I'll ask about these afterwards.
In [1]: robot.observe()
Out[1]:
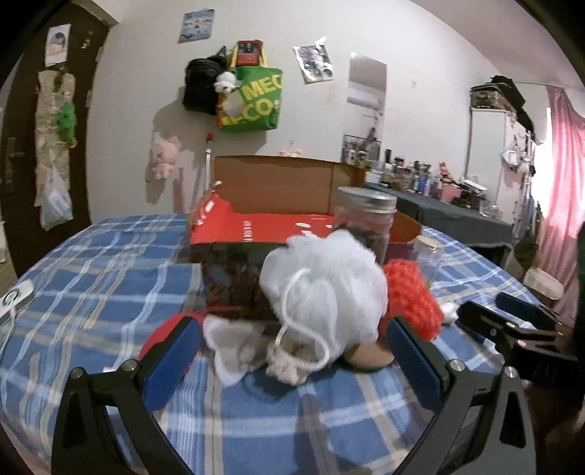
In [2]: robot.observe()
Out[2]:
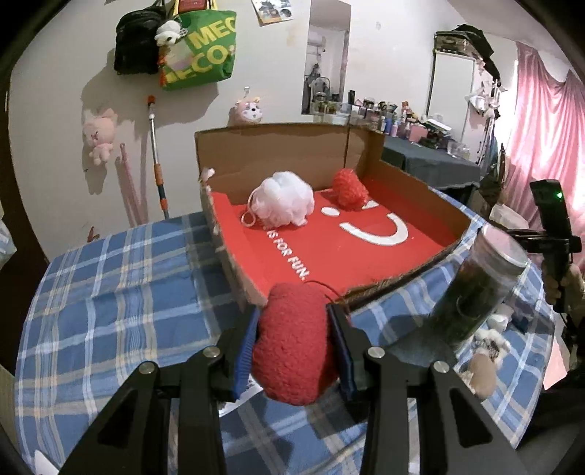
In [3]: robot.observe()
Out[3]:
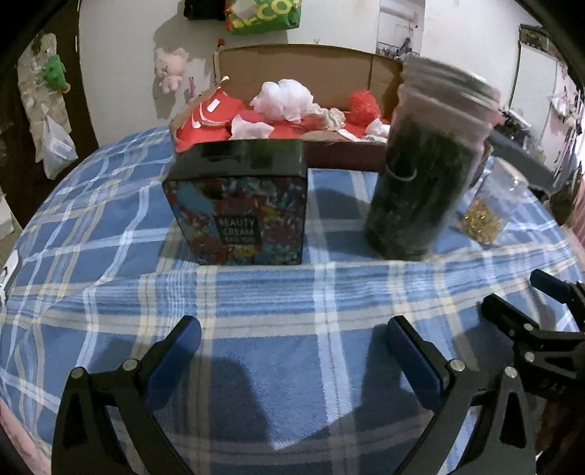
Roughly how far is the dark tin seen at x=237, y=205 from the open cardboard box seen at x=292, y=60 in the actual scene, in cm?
37.2cm

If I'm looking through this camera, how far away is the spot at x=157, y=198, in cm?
17.4cm

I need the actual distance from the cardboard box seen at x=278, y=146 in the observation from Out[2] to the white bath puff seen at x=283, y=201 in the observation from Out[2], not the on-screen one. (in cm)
11.8cm

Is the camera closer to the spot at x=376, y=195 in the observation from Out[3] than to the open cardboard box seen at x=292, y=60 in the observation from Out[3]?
Yep

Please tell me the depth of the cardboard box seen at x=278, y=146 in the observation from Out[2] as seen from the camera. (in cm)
34.1cm

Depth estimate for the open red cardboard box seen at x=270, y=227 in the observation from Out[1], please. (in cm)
44.3cm

